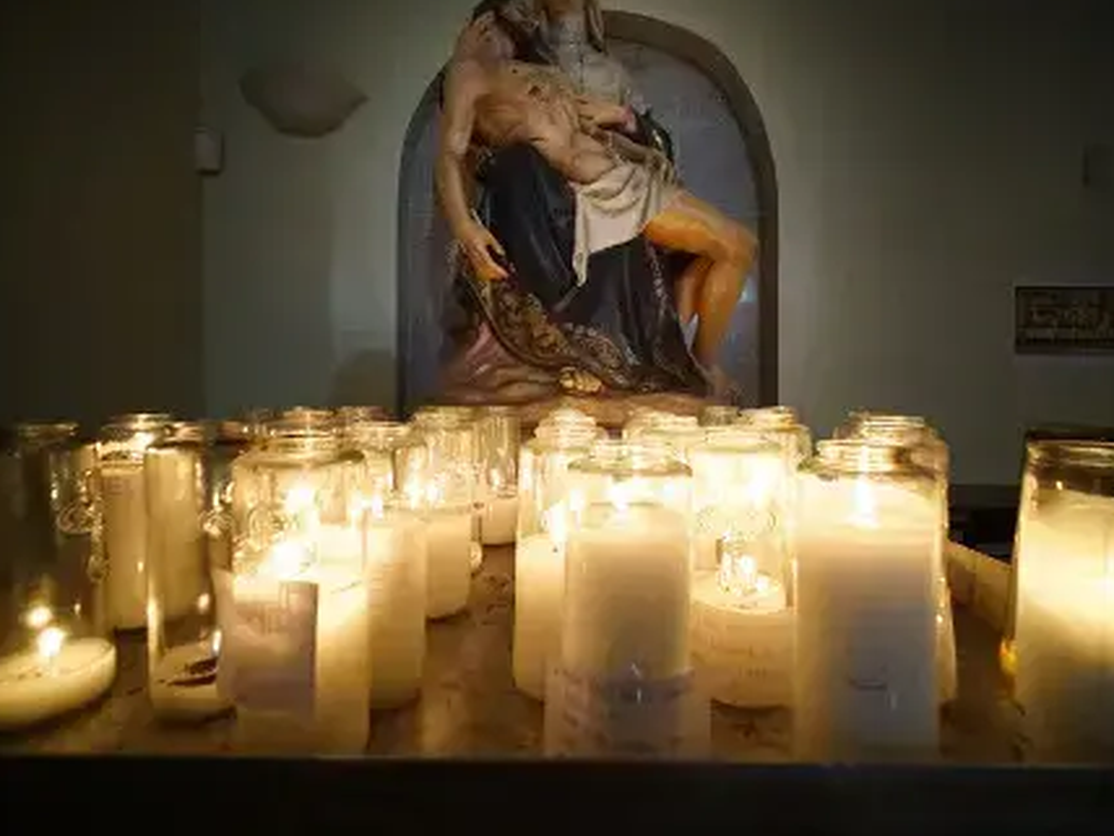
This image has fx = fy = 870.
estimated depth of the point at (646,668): 559 mm
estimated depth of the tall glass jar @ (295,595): 569 mm
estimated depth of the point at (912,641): 557 mm
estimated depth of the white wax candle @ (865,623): 561 mm
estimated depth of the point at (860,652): 560 mm
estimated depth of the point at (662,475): 618 mm
